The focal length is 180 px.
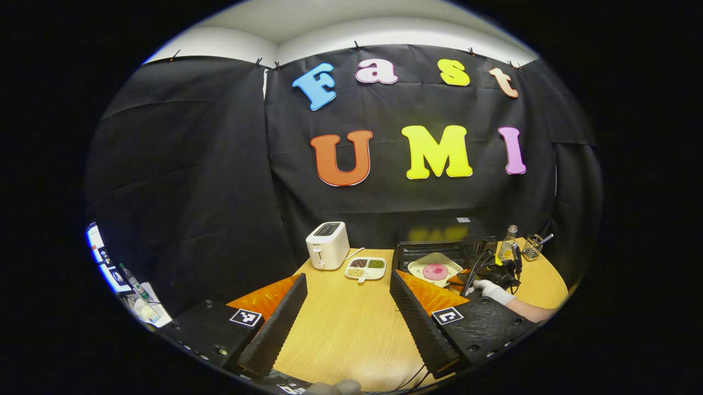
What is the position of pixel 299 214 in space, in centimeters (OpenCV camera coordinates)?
(-26.6, 7.9, 88.0)

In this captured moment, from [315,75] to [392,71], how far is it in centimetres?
42.6

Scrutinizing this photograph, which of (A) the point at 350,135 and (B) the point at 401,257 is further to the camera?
(A) the point at 350,135

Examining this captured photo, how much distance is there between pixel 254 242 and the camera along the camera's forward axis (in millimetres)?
682

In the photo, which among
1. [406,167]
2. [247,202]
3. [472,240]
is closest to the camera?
[472,240]

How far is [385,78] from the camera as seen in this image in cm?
68.4

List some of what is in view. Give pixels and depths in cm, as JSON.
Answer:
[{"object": "wooden table", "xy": [340, 329], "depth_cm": 33.1}, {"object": "toaster", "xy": [327, 245], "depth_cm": 57.7}]

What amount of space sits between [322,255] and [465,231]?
48.6 centimetres

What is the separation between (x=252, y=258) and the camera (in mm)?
664

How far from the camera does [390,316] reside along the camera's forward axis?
1.195ft

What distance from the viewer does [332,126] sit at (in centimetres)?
77.8

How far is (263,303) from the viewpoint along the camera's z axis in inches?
3.37

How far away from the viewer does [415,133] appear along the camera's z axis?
72.1cm

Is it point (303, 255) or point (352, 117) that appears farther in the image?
point (303, 255)

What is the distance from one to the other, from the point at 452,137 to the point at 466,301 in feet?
2.762

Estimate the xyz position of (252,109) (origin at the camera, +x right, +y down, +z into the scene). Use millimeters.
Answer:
(-478, -506, 647)

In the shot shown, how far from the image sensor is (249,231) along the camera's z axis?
0.665 metres

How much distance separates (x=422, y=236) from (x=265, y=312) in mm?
476
